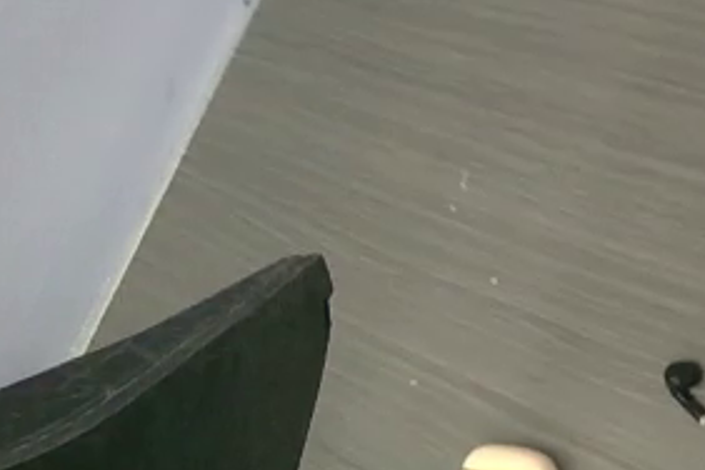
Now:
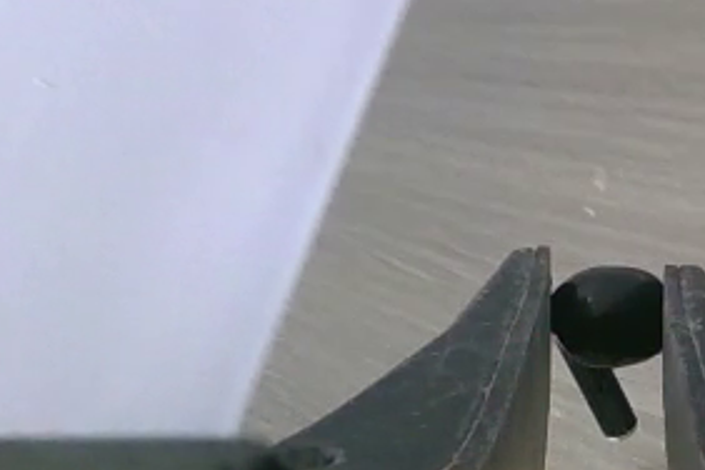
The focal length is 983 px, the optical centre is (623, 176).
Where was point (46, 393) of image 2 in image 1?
out of view
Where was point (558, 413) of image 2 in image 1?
[412, 383]
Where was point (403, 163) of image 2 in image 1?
[268, 129]
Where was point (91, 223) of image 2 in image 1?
out of view
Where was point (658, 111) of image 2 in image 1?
[522, 129]
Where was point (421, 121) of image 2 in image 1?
[287, 90]
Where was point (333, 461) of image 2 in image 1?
on the gripper
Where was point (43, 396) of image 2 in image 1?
out of view
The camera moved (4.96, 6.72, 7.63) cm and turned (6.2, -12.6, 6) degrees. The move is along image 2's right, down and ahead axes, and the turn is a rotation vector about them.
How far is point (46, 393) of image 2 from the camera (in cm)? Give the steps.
Same point in image 1: out of view, so can't triangulate
Depth by eye: about 62.0 cm
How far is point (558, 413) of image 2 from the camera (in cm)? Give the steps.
Same point in image 1: (412, 383)
Lens distortion: small
Corrected for the turn = (412, 383) rotated by (-6.2, 12.6, -6) degrees = (657, 502)
Disparity in x = 657 - 558 = 99 px
Pixels from centre = 657 - 623 = 34 px
Depth = (focal length * move right - pixels from centre * move ahead) / disparity = (983 * 4.96 - 34 * 7.63) / 99 = (4875.68 - 259.42) / 99 = 4616.26 / 99 = 46.6 cm
